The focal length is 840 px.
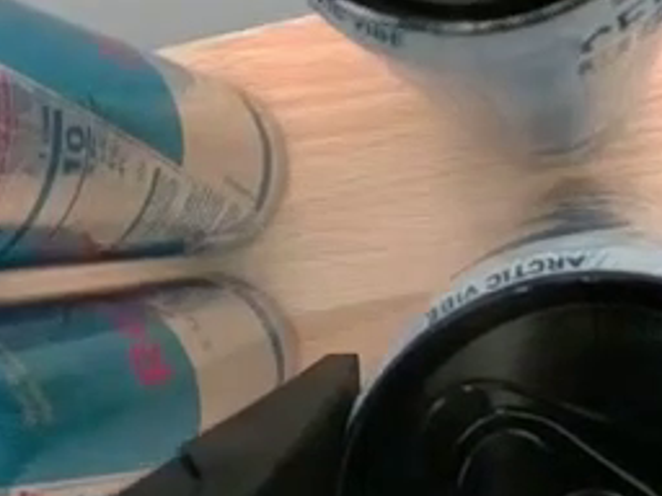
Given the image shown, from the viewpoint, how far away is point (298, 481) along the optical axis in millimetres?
80

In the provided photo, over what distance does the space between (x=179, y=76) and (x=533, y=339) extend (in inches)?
5.69

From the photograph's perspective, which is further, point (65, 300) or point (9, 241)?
point (65, 300)

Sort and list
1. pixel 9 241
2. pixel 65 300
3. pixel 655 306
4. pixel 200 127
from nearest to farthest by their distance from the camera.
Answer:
pixel 655 306
pixel 9 241
pixel 65 300
pixel 200 127

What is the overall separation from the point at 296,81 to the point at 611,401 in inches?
7.41

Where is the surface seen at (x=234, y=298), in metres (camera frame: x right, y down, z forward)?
(-0.025, 0.014, 0.232)

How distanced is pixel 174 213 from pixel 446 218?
8.0 centimetres

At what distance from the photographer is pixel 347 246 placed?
247 mm

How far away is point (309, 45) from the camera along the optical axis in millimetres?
249

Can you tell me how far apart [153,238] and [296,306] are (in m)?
0.065

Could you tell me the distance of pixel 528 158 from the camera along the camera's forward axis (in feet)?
0.755

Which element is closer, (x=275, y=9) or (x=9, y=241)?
(x=9, y=241)

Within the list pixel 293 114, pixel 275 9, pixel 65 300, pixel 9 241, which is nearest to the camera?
pixel 9 241

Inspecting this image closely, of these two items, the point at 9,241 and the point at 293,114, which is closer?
the point at 9,241

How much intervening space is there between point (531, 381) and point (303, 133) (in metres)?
0.179

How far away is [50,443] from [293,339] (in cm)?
11.2

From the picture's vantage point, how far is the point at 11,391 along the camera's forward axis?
0.463ft

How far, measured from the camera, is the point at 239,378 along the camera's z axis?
21.4 centimetres

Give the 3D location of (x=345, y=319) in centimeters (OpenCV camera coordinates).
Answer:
(0.5, 2.1, 24.8)

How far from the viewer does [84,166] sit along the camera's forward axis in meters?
0.158

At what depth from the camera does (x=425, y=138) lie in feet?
0.786

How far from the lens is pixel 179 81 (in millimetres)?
201

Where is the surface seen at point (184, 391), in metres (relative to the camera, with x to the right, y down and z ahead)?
(-0.030, 0.031, 0.187)
